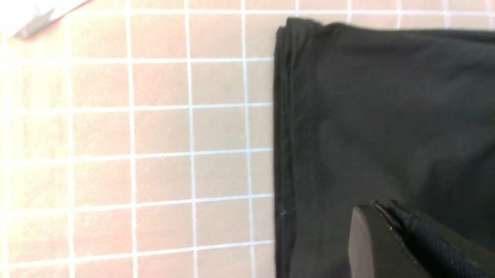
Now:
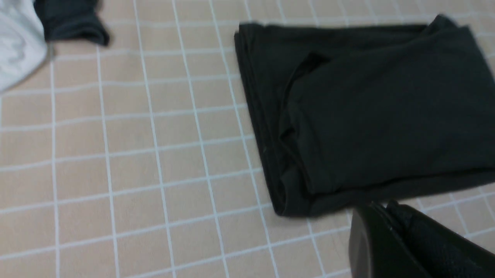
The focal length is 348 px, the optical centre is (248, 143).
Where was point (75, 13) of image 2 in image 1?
out of view
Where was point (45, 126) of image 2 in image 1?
[117, 66]
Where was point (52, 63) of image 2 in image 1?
out of view
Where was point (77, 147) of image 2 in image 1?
[153, 96]
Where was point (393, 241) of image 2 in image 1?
on the gripper
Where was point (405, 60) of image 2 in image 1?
out of view
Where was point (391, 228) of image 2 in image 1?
on the gripper
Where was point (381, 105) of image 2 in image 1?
out of view
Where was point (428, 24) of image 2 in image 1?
out of view
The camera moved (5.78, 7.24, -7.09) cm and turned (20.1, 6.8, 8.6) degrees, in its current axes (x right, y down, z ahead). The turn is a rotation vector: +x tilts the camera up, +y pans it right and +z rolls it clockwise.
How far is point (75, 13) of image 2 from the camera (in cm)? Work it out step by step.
Match in image 1: out of view, so can't triangulate
Estimated depth ≈ 39.4 cm
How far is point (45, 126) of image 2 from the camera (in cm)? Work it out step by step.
Match in image 1: (117, 66)
Lens distortion: small
Corrected for the turn = (117, 66) rotated by (-20.1, -6.8, -8.6) degrees = (67, 213)
Disparity in y = 213 - 126 = 87 px
Pixels from centre = 213 - 143 = 70 px
Depth = (focal length · move down - pixels from centre · move ahead) / disparity = (348 · 7.24 - 70 · (-7.09)) / 87 = (2519.52 - (-496.3)) / 87 = 3015.82 / 87 = 34.7 cm
